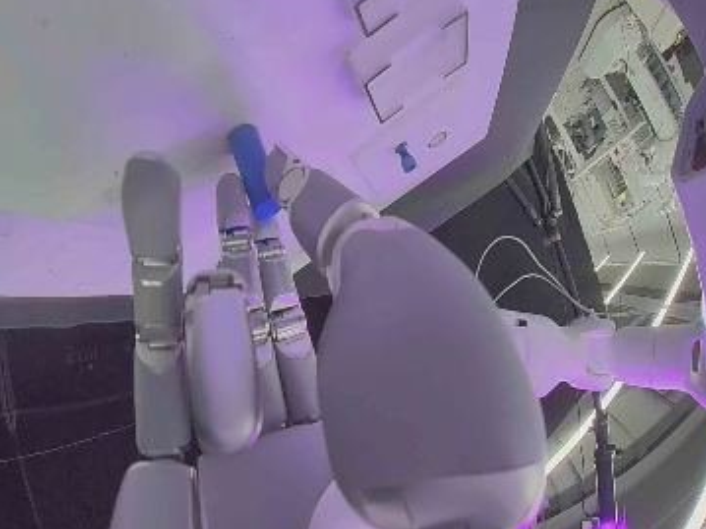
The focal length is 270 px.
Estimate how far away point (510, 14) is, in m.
0.135
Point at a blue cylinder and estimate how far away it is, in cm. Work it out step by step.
Pixel: (246, 148)
Edges: (239, 125), (270, 217)
Size in pixels = √((270 − 239)² + (217 − 125)²) = 97 px
Physical size ≈ 4.6 cm
Distance = focal length × physical size ÷ size in pixels = 270 × 4.6 ÷ 97 = 12.8 cm
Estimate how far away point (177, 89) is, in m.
0.100
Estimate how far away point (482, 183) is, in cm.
54.2
